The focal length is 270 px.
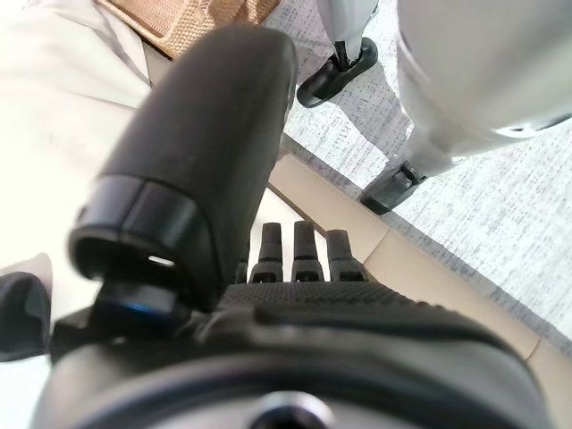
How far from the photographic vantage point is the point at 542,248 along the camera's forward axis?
1.640 feet

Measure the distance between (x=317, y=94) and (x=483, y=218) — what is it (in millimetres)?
429

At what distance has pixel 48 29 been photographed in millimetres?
439

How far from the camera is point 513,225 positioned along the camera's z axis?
1.693 ft

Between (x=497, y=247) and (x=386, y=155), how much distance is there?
0.906ft

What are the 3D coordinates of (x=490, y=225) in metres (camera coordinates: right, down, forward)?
(0.441, 0.027, 0.529)

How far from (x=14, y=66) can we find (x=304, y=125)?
546mm

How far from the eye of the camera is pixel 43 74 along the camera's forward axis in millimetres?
397

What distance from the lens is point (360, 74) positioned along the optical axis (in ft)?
2.040

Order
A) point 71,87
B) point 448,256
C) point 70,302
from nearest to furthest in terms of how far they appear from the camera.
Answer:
point 70,302, point 71,87, point 448,256

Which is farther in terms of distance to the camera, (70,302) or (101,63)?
(101,63)

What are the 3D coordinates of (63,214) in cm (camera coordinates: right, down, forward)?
(-22.9, 0.2, 31.0)

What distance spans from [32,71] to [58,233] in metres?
0.274

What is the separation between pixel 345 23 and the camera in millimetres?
471

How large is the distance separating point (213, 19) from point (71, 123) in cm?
38.8

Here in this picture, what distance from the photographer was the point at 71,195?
31.4 cm

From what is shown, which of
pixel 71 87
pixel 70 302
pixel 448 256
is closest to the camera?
pixel 70 302

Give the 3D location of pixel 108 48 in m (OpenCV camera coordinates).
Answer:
(-0.261, -0.274, 0.454)

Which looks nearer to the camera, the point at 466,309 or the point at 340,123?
the point at 466,309

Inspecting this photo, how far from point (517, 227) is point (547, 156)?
0.465 feet

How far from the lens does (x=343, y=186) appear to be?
63.7cm

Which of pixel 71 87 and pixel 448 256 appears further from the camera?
pixel 448 256

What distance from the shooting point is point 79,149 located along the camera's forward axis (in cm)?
33.9
